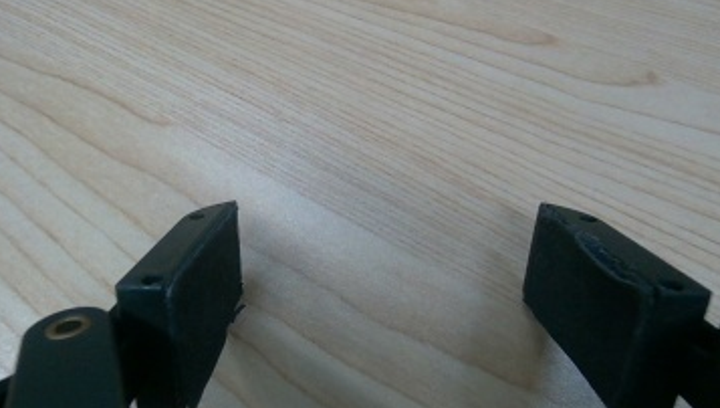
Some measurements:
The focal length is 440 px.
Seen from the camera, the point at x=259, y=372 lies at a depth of 3.7 in.
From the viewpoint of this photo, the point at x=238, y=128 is 5.0 in away.
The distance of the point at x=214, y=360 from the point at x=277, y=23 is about 4.6 in.
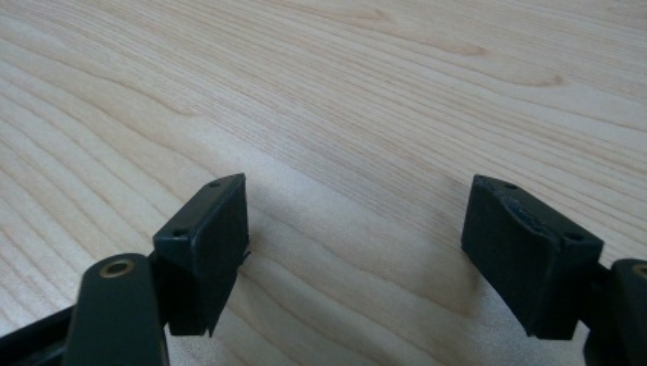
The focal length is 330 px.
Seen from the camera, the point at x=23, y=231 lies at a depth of 4.2 in.
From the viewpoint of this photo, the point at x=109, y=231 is 4.2 in away.
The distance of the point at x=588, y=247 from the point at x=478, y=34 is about 4.9 in.
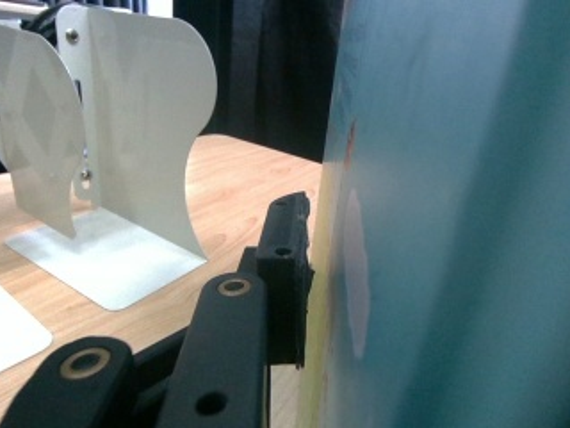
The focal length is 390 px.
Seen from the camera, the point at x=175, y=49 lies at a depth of 10.6 in.
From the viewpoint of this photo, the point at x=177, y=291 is 10.9 in away.
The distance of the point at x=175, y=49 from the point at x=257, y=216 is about 7.1 in.
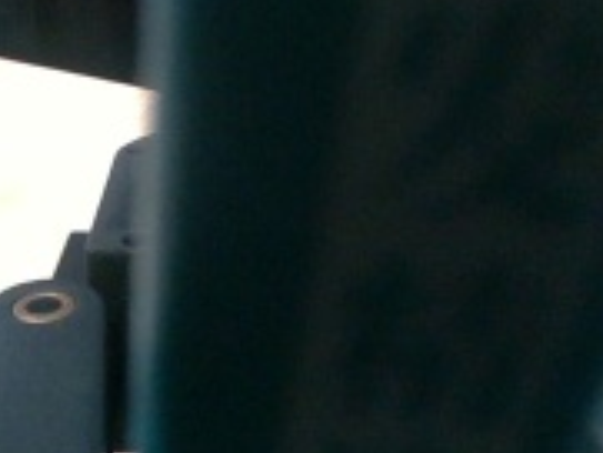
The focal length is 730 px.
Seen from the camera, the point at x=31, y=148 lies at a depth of 19.4 in.
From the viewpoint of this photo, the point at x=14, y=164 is 18.6 in away.
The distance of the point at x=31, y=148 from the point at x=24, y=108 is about 2.8 in.
